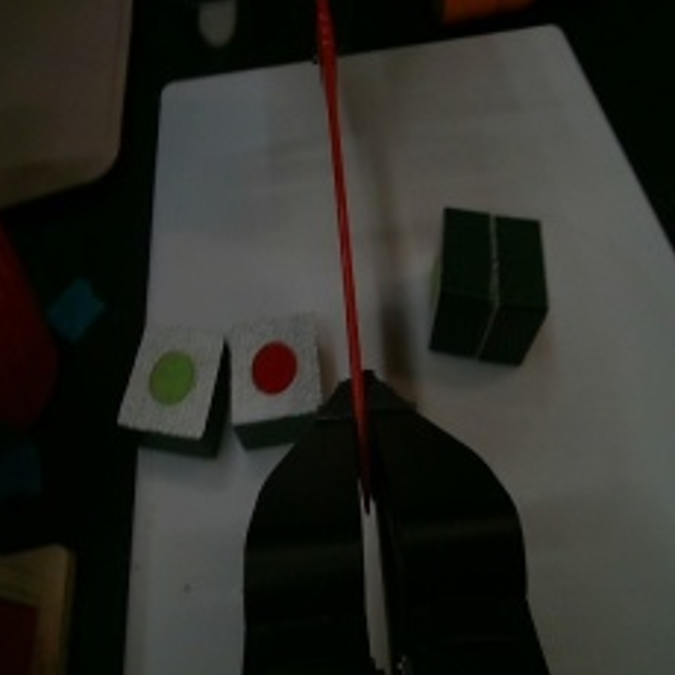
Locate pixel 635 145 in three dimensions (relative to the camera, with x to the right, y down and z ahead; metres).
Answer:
(0.167, -0.081, 0.245)

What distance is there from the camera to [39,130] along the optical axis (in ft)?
0.88

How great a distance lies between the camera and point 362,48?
11.51 inches

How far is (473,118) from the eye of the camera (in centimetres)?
25.9

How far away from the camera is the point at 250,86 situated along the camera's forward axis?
279 mm

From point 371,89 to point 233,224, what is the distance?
4.33 inches

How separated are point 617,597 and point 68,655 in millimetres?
194

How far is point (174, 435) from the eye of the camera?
0.17m

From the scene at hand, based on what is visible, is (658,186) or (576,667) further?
(658,186)

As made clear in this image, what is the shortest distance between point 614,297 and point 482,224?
0.256ft

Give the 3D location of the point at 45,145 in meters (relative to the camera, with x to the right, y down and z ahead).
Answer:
(-0.168, -0.083, 0.261)

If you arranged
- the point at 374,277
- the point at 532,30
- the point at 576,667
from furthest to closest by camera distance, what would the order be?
the point at 532,30, the point at 374,277, the point at 576,667

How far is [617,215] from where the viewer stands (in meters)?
0.23

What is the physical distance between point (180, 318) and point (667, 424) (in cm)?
21.4

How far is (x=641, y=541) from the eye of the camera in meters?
0.17

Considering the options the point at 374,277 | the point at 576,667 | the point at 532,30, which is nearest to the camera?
the point at 576,667

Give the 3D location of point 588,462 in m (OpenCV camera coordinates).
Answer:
(0.100, 0.037, 0.178)

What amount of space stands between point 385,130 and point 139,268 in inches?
5.74

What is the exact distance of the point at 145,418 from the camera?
0.582 ft

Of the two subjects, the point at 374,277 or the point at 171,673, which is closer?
the point at 171,673

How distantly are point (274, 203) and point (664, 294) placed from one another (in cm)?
19.3

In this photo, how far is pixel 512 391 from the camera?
0.19 meters
